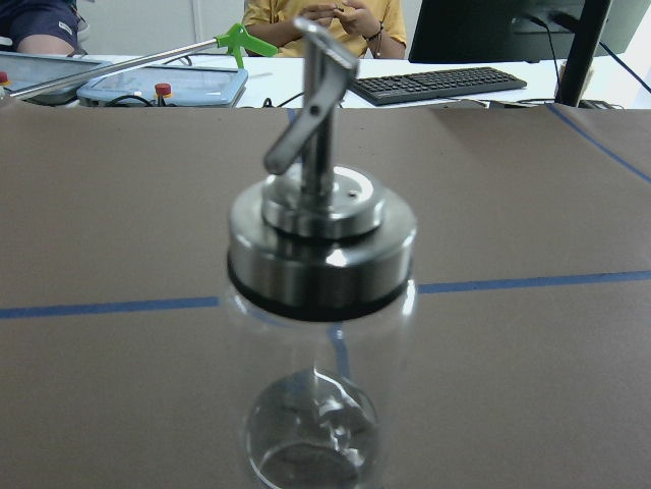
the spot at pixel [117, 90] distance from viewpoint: 90 cm.
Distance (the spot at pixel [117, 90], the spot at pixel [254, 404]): 89 cm.
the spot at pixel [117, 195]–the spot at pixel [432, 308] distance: 31 cm.
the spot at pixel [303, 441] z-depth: 19 cm.
